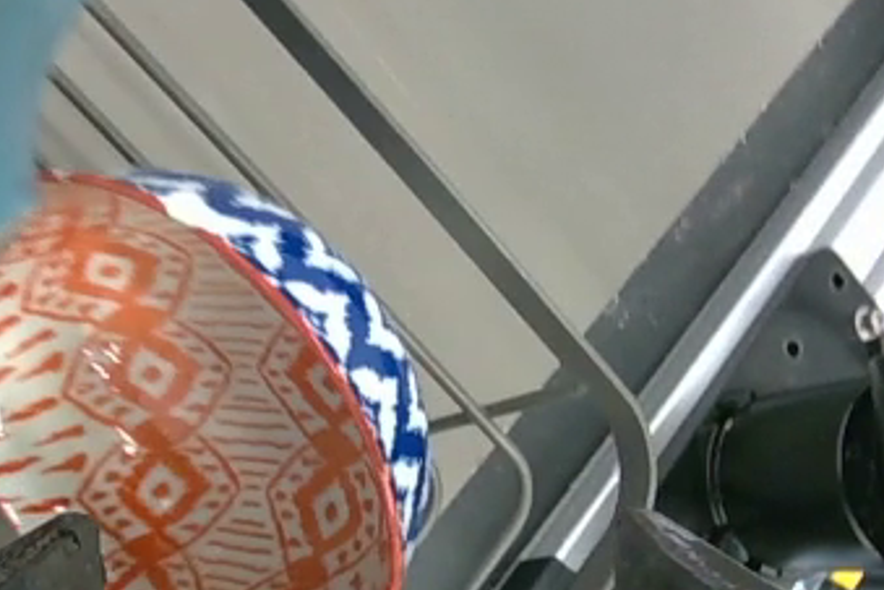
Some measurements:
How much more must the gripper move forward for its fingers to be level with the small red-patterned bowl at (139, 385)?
3.1in ahead.
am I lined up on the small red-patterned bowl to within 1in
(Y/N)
N.
